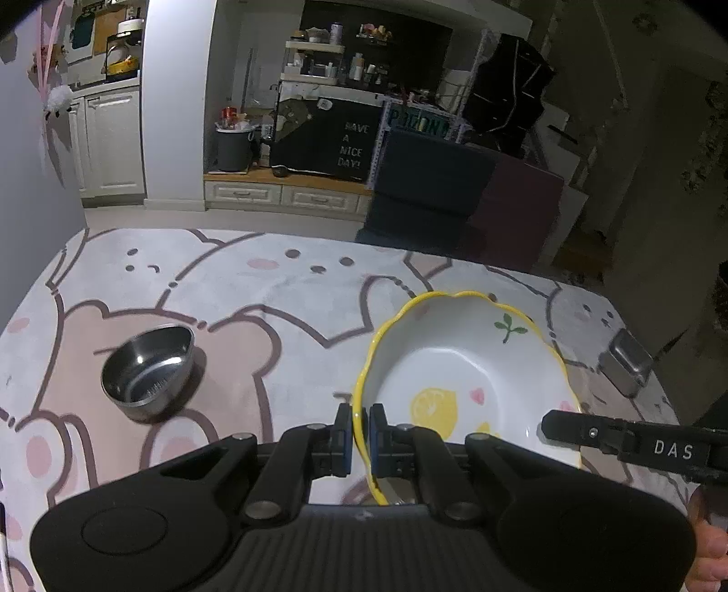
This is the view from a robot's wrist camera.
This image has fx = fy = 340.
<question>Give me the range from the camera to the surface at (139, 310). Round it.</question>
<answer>39cm.</answer>
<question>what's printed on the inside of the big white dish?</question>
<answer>it has yellow and pink fruit-like shapes and a little green leafy sprig.</answer>
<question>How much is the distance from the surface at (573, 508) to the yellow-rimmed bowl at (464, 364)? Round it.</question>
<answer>15cm.</answer>
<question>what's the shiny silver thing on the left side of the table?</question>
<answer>a small metal bowl</answer>
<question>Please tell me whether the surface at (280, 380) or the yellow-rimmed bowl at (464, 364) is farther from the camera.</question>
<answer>The surface at (280, 380).</answer>
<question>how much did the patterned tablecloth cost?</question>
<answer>i can't tell what it cost from a photo.</answer>
